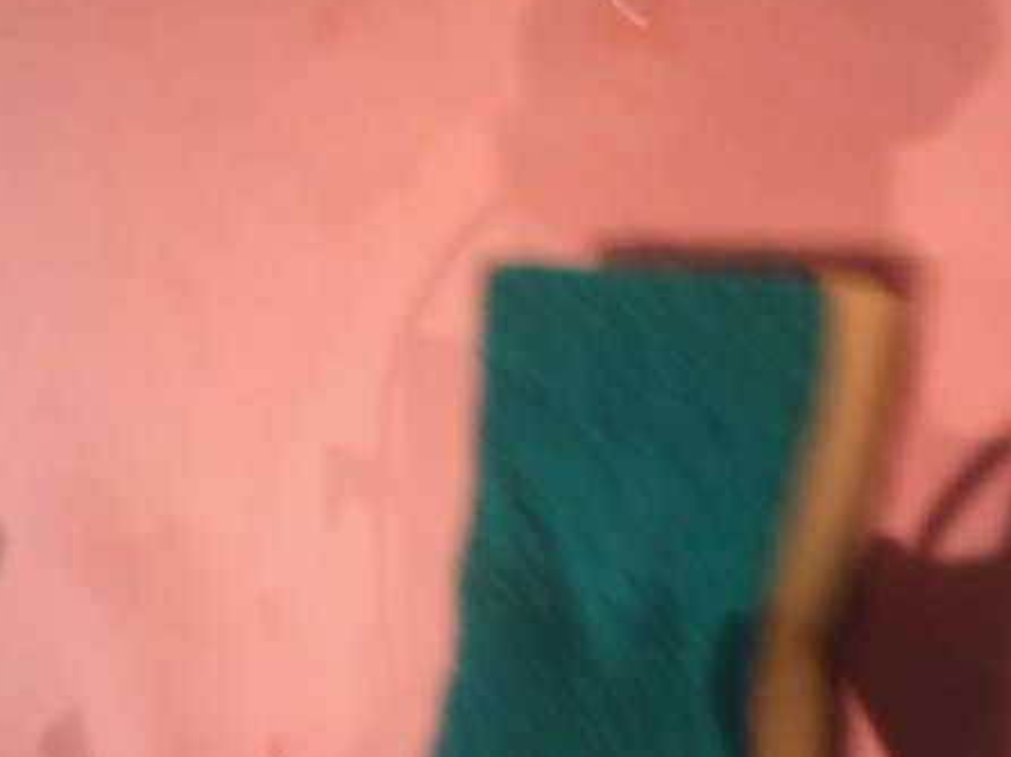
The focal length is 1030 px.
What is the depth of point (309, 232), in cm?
26.3
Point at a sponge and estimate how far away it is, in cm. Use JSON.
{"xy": [663, 594], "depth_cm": 16.6}
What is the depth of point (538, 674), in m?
0.18
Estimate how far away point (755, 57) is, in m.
0.19
